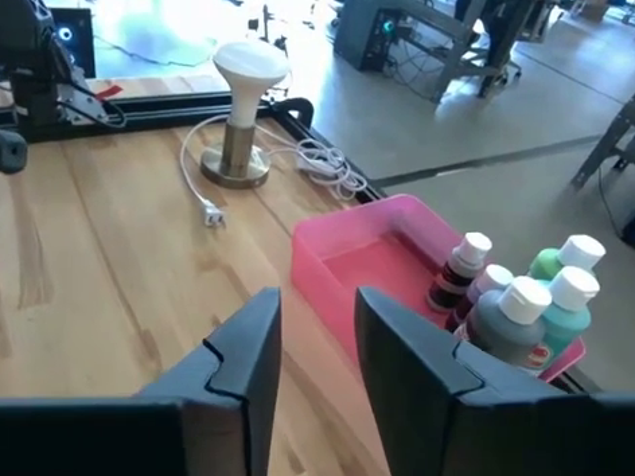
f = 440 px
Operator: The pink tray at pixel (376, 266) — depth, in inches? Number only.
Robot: 21.3
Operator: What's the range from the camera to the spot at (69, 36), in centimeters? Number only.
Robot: 195.9
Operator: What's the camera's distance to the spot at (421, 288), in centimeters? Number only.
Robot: 53.0
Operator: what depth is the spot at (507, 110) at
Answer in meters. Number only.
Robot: 3.555
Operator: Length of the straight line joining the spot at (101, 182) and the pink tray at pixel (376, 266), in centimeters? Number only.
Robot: 36.1
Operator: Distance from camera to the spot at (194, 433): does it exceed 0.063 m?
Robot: no
